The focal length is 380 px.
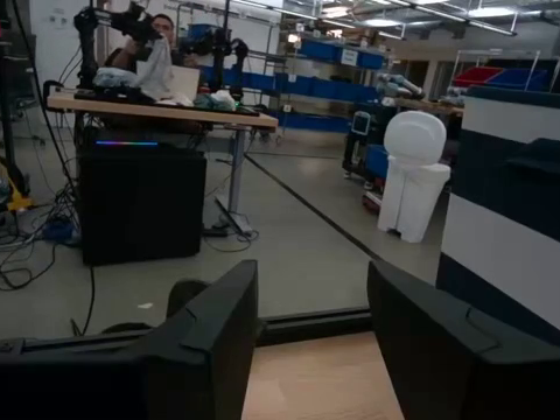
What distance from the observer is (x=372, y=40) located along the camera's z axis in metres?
5.335

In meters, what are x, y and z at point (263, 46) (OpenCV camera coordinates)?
(-0.231, -2.233, 5.156)

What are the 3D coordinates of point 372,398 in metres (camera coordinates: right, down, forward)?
(0.078, 0.160, 0.316)

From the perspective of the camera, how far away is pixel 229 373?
7.1 centimetres

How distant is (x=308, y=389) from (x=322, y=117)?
536.2cm

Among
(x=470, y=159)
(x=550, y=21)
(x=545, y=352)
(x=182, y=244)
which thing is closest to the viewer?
(x=545, y=352)

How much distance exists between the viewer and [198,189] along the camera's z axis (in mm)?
1971

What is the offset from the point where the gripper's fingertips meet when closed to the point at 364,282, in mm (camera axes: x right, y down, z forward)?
(470, 395, 2033)

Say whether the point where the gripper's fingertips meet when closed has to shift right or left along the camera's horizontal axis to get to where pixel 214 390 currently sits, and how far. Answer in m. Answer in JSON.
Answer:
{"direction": "left", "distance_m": 0.021}

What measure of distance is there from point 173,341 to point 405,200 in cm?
280.0

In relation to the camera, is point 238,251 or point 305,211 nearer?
point 238,251

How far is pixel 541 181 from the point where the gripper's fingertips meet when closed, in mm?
263

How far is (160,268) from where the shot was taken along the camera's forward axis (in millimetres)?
1956

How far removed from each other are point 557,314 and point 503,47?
6.159 metres

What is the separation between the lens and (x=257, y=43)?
5122 mm

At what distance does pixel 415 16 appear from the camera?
5.231 meters

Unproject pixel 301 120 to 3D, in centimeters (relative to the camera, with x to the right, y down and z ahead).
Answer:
(30.9, -127.6, 542.3)

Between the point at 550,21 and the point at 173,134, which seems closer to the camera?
the point at 173,134

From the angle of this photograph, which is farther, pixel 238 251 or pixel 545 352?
pixel 238 251

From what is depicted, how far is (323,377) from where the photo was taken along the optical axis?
0.331m

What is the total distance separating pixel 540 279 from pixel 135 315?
1.572m

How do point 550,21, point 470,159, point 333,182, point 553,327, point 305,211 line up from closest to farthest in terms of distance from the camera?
point 553,327 → point 470,159 → point 305,211 → point 333,182 → point 550,21

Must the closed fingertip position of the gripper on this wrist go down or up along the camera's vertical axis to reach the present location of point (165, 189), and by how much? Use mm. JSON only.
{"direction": "up", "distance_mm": 122}

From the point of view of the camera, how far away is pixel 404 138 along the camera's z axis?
2.535 meters

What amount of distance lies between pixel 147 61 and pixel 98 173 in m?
0.672

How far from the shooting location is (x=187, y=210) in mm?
1977

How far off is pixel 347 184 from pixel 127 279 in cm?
272.9
